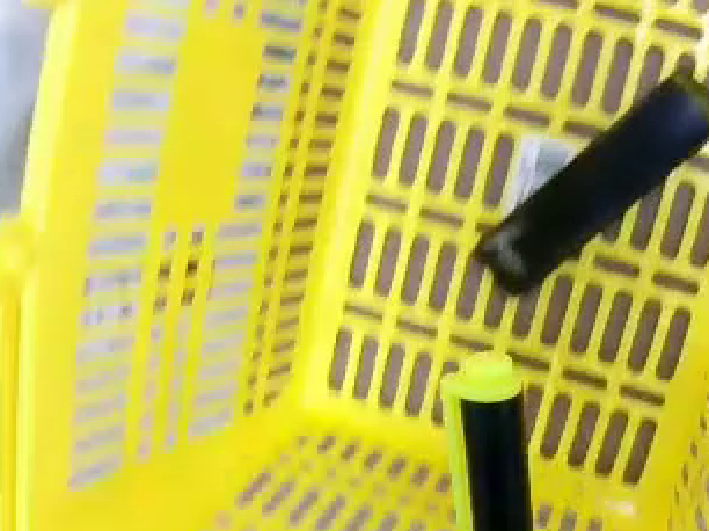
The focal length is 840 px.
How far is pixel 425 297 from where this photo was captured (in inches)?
15.43

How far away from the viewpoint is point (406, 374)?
398 millimetres

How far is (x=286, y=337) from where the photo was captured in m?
0.396

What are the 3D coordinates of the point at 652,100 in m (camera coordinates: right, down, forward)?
(0.110, -0.063, 0.297)

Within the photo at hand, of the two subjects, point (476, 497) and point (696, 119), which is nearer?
point (476, 497)

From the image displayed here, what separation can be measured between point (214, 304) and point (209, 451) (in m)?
0.067

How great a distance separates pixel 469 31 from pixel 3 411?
0.252 metres

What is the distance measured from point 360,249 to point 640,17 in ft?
0.553

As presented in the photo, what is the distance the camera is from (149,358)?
1.004 feet

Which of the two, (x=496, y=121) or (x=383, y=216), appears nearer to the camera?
(x=496, y=121)

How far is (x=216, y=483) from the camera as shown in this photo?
13.66 inches

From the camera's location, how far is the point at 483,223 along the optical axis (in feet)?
1.250

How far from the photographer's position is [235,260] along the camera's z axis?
13.37 inches

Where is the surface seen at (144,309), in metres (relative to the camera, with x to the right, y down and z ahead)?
(-0.076, 0.015, 0.298)

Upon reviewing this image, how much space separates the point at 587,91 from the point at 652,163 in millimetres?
66

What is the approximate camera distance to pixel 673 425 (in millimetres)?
356

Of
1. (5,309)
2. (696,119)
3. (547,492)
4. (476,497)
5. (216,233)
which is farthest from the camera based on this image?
(547,492)
